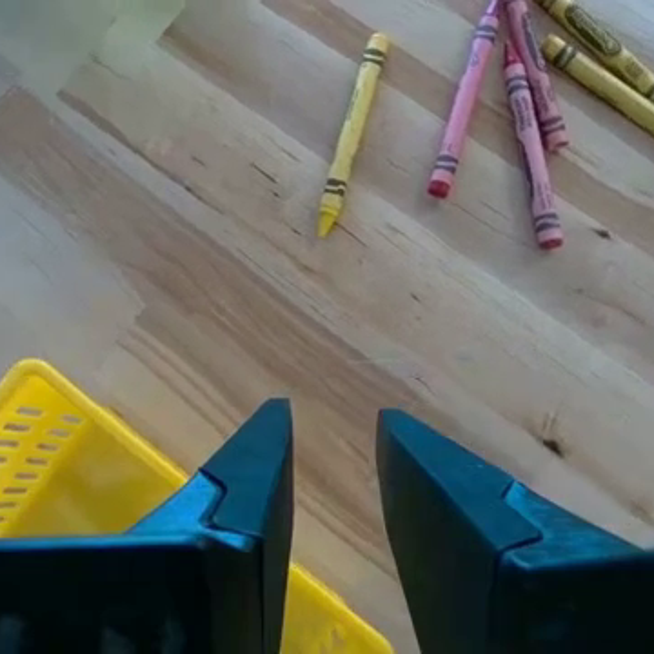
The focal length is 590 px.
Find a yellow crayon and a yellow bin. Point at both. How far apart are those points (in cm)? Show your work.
Yellow crayon: at (331, 202), depth ≈ 24.7 cm
Yellow bin: at (49, 471), depth ≈ 24.1 cm
Gap in the image plane ≈ 16.1 cm
Depth gap = 24.7 - 24.1 = 0.6 cm
Total distance = √(gap in the image plane² + depth gap²) = √(16.1² + 0.6²) = 16.1 cm
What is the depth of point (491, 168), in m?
0.249
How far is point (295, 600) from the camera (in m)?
0.227
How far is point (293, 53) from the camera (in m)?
0.263
